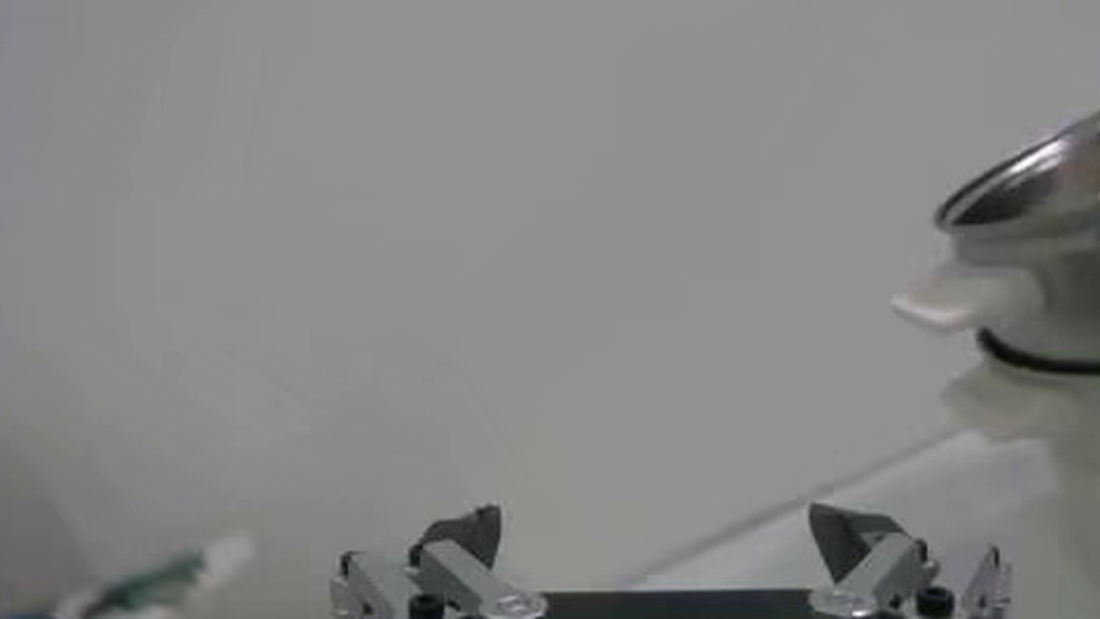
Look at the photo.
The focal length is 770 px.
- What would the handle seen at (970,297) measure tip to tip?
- 6.6 centimetres end to end.
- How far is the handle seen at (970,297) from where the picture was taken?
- That's 35.1 centimetres.
